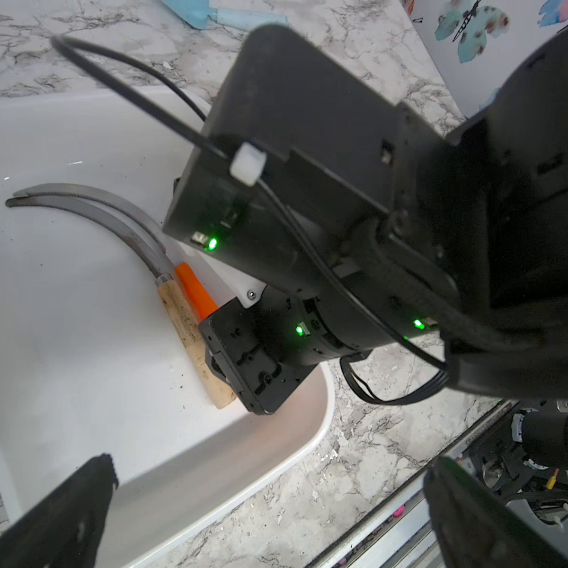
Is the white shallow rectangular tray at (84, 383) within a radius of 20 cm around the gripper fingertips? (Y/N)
N

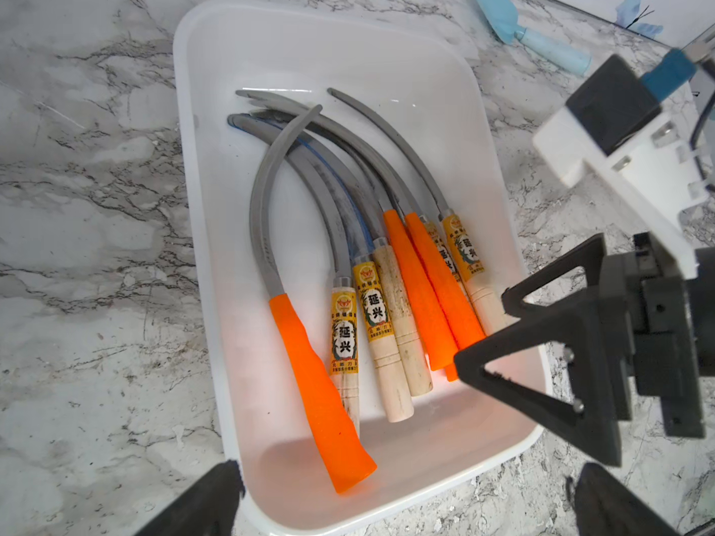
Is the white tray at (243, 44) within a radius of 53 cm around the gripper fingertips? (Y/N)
Y

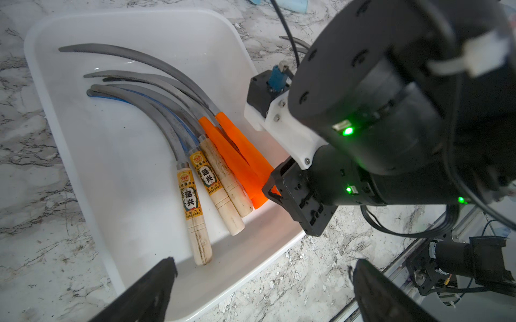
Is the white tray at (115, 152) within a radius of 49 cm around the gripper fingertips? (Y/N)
Y

